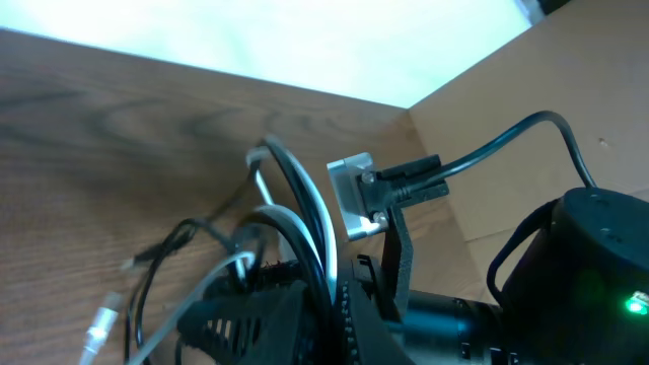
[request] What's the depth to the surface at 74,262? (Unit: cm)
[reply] 30.0
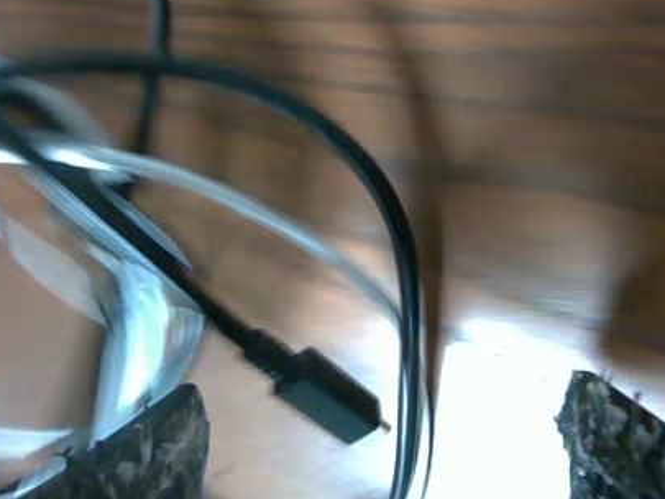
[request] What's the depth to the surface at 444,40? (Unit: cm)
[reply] 10.8
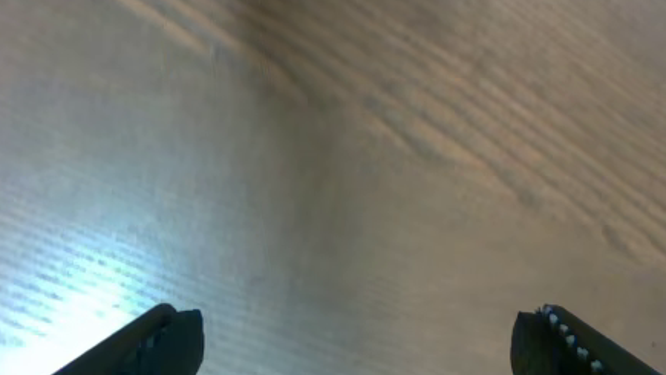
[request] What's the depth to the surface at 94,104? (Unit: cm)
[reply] 26.9
